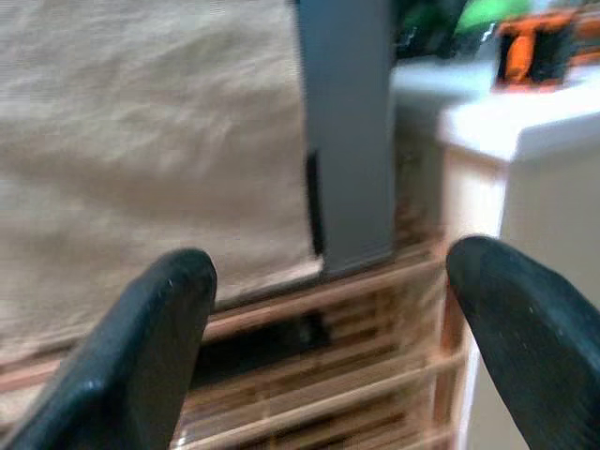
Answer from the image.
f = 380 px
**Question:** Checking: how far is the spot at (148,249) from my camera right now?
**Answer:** About 0.348 m.

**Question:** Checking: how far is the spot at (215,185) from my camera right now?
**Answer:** About 0.339 m.

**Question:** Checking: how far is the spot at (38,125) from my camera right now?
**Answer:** About 0.282 m.

